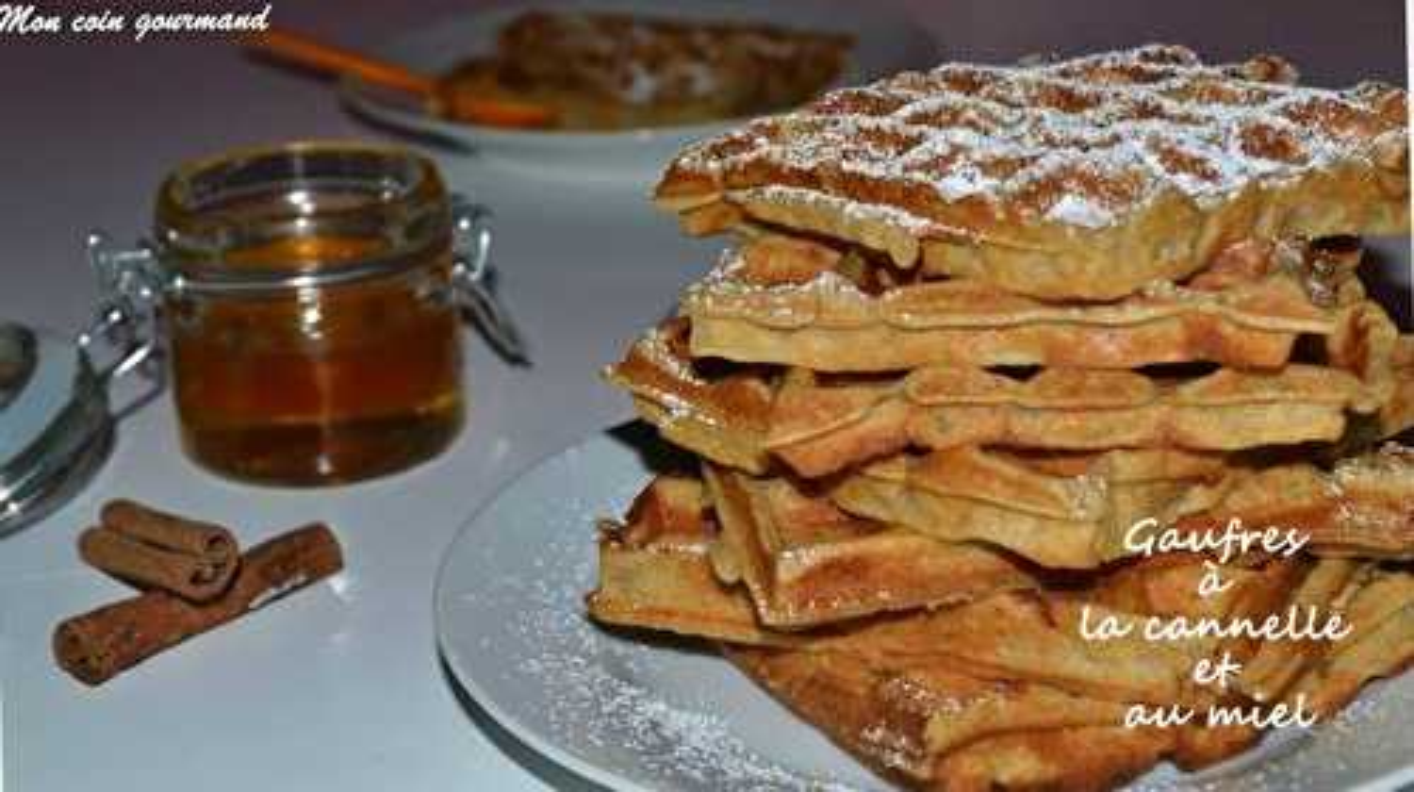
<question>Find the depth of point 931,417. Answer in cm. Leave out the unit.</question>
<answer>63.7</answer>
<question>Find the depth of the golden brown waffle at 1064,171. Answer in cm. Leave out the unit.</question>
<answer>63.8</answer>
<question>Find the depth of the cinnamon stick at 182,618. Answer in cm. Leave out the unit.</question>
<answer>74.1</answer>
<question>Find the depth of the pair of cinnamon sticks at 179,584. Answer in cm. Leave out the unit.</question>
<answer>74.5</answer>
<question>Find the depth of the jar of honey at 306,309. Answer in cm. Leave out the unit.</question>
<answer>80.8</answer>
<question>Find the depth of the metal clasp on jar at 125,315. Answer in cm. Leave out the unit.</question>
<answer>84.7</answer>
